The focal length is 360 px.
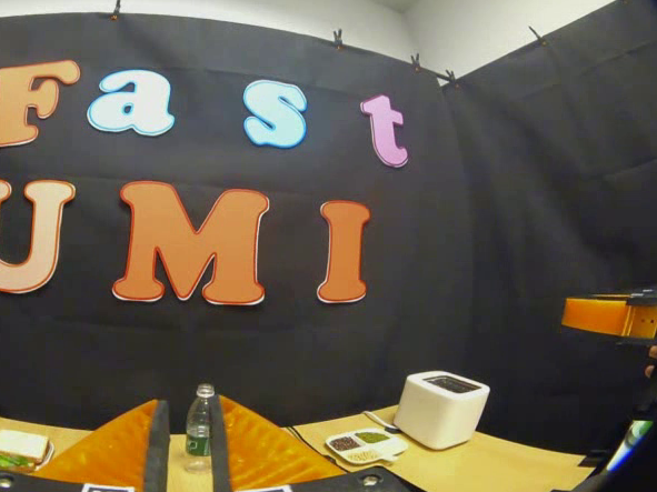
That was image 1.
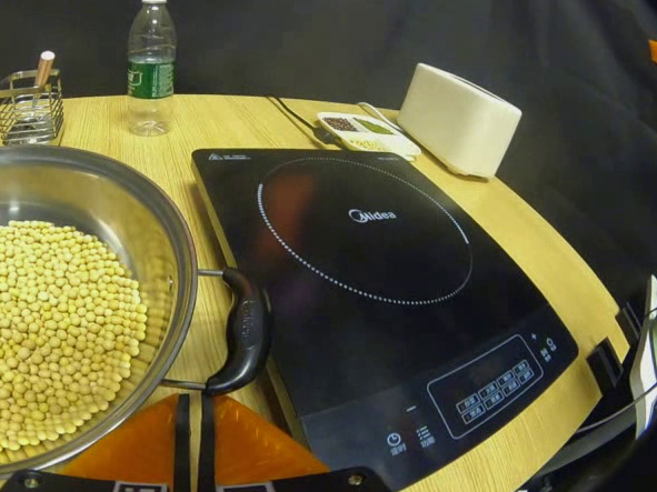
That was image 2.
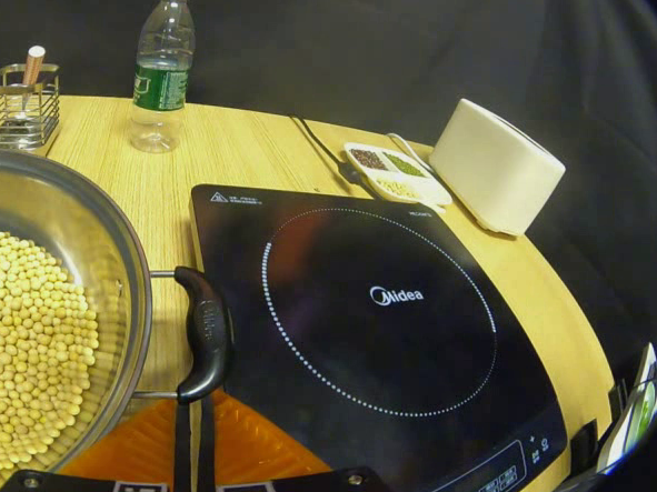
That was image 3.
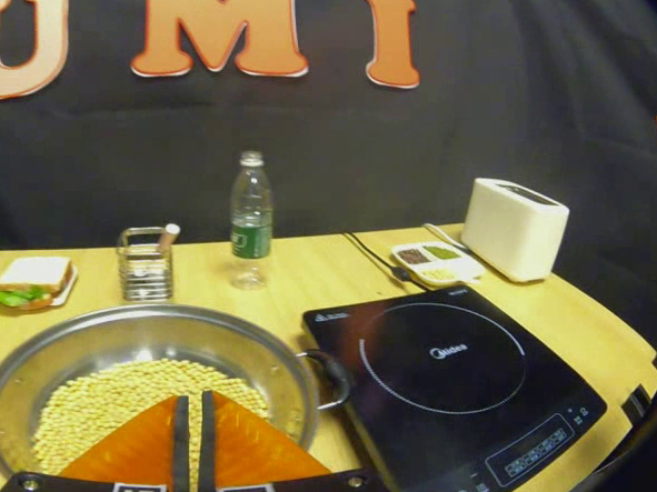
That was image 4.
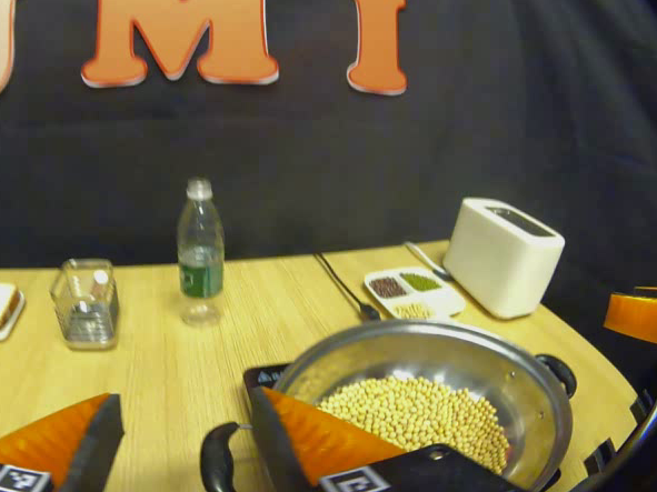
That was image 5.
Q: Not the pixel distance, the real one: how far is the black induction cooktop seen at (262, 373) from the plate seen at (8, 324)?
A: 385 mm
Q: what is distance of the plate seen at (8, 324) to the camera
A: 351 mm
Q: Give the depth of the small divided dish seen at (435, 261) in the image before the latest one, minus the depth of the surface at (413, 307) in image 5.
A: 98 mm
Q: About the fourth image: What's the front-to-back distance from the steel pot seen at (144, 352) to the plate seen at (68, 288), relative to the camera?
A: 114 mm
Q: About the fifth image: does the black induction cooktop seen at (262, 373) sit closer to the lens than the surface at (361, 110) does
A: yes
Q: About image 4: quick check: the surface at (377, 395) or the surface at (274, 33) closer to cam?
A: the surface at (377, 395)
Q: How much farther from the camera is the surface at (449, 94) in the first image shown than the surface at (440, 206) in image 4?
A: 180 mm
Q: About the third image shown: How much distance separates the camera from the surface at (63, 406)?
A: 130 mm
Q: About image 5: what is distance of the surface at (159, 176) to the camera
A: 616 mm
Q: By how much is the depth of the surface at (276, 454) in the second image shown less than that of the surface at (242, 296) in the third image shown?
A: 94 mm
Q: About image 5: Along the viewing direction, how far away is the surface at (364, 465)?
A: 82 mm
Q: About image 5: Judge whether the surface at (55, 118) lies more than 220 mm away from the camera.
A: yes
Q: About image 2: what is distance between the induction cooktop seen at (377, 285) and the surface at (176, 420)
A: 162 mm
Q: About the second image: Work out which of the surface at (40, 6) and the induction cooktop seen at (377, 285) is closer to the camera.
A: the induction cooktop seen at (377, 285)
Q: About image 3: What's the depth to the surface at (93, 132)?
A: 365 mm
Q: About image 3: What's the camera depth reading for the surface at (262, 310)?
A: 187 mm
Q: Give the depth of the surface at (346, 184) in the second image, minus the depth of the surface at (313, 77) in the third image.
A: -308 mm
